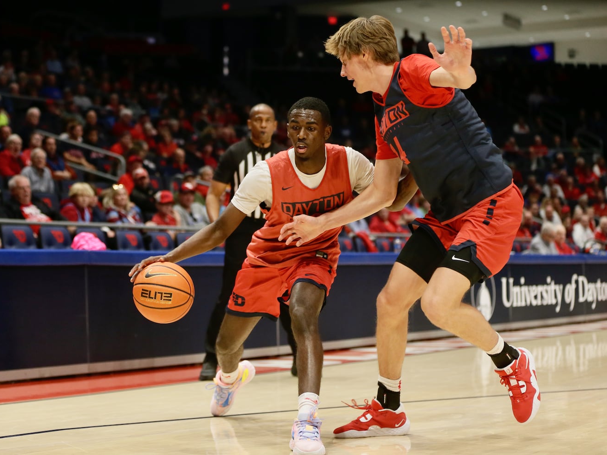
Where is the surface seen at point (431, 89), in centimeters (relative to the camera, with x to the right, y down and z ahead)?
(56, -61, 339)

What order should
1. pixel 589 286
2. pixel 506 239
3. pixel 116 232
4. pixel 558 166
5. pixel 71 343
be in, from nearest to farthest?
pixel 506 239, pixel 71 343, pixel 116 232, pixel 589 286, pixel 558 166

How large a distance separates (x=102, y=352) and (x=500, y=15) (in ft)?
81.9

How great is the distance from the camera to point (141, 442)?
3642 millimetres

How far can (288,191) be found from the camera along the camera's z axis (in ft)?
13.0

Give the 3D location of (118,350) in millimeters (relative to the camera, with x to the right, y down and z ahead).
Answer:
(-1560, 1034, 6432)

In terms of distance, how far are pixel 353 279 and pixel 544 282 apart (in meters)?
4.21

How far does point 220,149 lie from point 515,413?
12925 mm

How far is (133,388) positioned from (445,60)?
3614 mm

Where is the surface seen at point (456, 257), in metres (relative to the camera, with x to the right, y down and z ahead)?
(0.69, 0.13, 3.46)

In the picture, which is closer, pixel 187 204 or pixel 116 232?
pixel 116 232

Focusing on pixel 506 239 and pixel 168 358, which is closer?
pixel 506 239

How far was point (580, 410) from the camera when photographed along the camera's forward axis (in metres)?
4.39

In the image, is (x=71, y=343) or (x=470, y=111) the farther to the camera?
(x=71, y=343)

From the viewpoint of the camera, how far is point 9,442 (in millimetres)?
3636

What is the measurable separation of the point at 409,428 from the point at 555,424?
0.75 metres

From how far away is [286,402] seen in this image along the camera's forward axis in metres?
4.92

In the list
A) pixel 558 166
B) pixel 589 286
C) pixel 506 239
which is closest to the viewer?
pixel 506 239

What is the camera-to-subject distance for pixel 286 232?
360 centimetres

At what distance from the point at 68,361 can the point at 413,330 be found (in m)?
4.63

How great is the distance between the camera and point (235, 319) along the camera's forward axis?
4120 mm

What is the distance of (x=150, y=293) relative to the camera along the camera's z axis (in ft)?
13.0

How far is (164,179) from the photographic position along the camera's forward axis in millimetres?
12232
